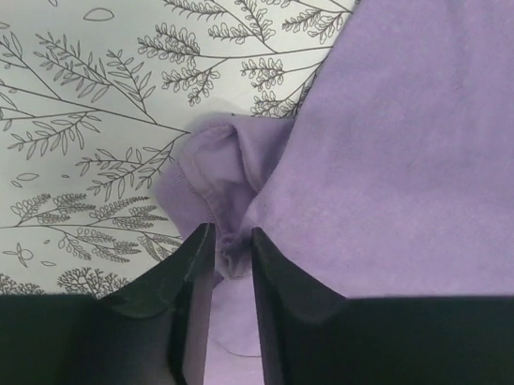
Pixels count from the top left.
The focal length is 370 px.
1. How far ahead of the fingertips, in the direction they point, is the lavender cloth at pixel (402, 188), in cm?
It's 2.6 cm.
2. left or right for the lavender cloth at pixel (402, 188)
Hmm, right.
